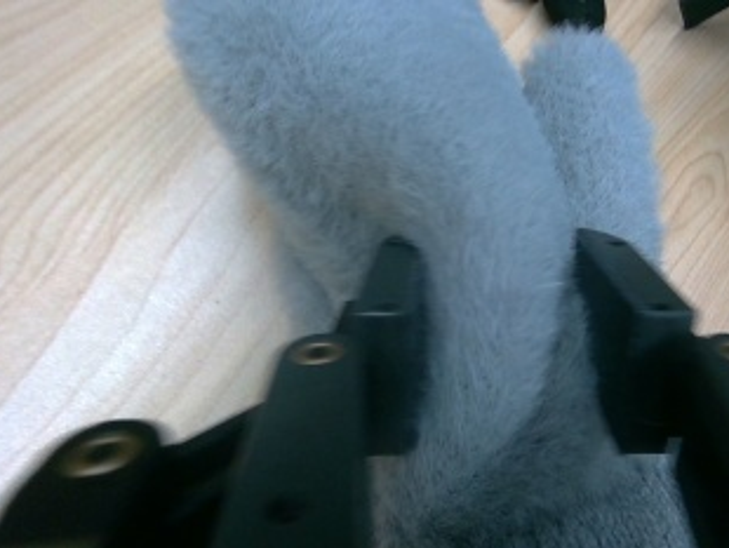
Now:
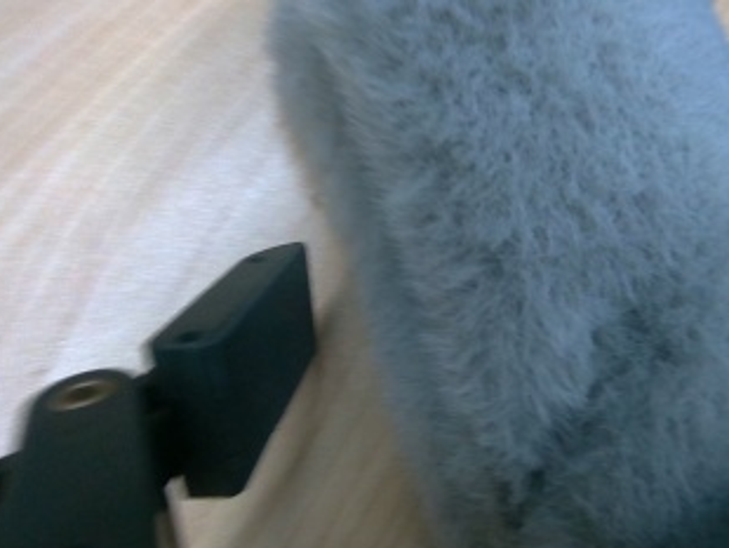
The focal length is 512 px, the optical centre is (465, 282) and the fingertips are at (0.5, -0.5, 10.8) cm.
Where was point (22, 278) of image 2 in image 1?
[73, 232]
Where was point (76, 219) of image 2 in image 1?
[108, 196]
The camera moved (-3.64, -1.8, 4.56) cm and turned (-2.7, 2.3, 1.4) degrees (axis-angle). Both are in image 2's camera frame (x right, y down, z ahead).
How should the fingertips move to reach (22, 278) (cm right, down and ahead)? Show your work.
Same point in image 1: (73, 232)
Lens distortion: small
With the camera's turn undone = (73, 232) rotated by (2.7, -2.3, -1.4) degrees = (36, 216)
Disparity in y = 216 - 278 = -62 px
Pixels from centre = 216 - 282 = -66 px
Depth = (focal length * move down - pixels from centre * move ahead) / disparity = (512 * (-1.8) - (-66) * 4.56) / (-62) = (-921.6 - (-300.96)) / (-62) = -620.64 / (-62) = 10.0 cm
Right of the camera = (x - centre x) * depth / focal length = (22 - 465) * 10.0 / 512 = -8.7 cm
Down from the camera = (y - centre y) * depth / focal length = (278 - 282) * 10.0 / 512 = -0.1 cm
Offset = (right, down, depth) - fingertips = (-8.7, -0.1, 10.0) - (0.5, -0.5, 10.8) = (-9.2, 0.4, -0.8) cm
If I closed now, would that point be between the fingertips? no
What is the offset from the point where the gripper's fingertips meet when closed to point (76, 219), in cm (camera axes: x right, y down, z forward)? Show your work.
Same point in image 1: (108, 196)
Lens distortion: small
With the camera's turn undone = (108, 196) rotated by (2.7, -2.3, -1.4) degrees = (71, 177)
Disparity in y = 177 - 219 = -42 px
Pixels from centre = 177 - 282 = -105 px
Depth = (focal length * move down - pixels from centre * move ahead) / disparity = (512 * (-1.8) - (-105) * 4.56) / (-42) = (-921.6 - (-478.8)) / (-42) = -442.8 / (-42) = 10.5 cm
Right of the camera = (x - centre x) * depth / focal length = (76 - 465) * 10.5 / 512 = -8.0 cm
Down from the camera = (y - centre y) * depth / focal length = (219 - 282) * 10.5 / 512 = -1.3 cm
Offset = (right, down, depth) - fingertips = (-8.0, -1.3, 10.5) - (0.5, -0.5, 10.8) = (-8.5, -0.8, -0.3) cm
If I closed now, would that point be between the fingertips? no
